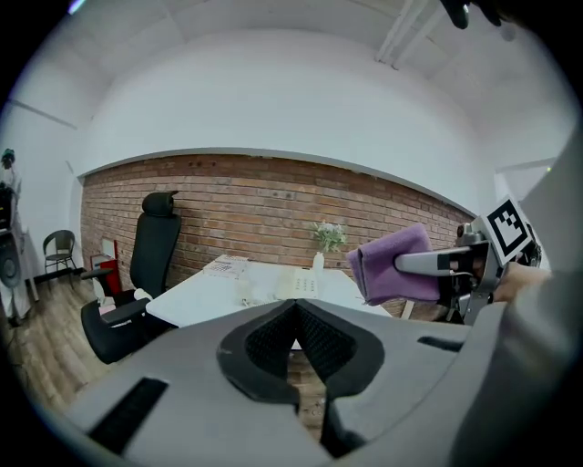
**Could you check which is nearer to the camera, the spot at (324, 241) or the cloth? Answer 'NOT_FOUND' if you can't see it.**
The cloth

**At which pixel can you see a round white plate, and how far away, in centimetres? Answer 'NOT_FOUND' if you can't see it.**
NOT_FOUND

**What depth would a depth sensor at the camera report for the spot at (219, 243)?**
84.9 cm

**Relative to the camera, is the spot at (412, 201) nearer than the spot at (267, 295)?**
No

